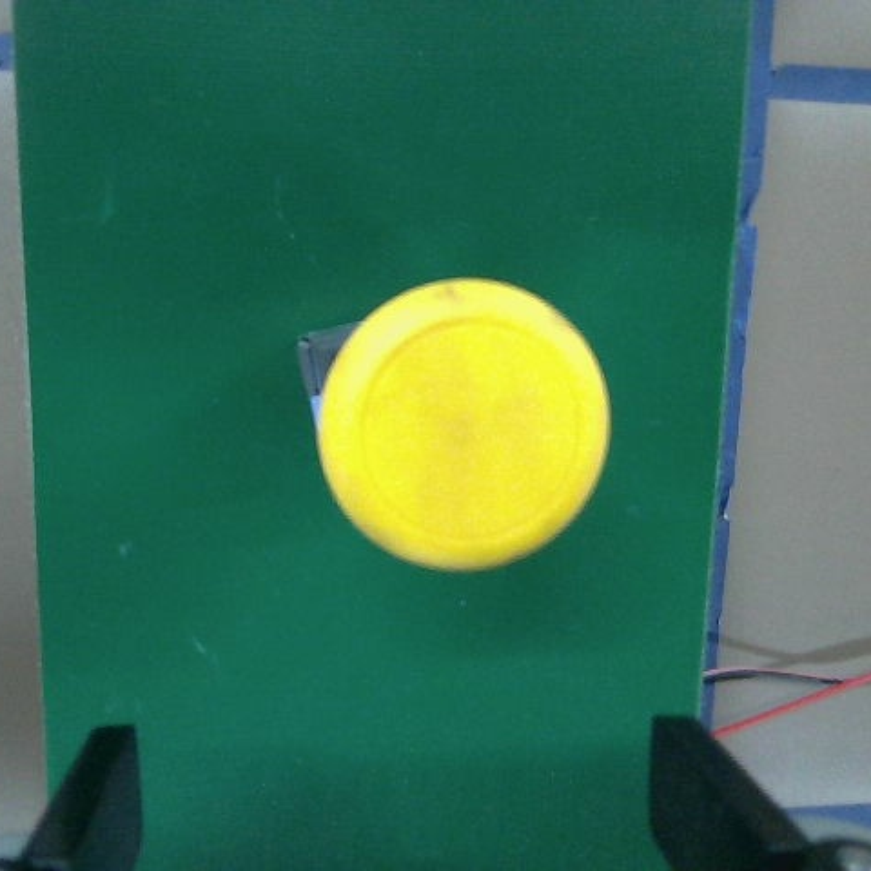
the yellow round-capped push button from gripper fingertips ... 7 centimeters
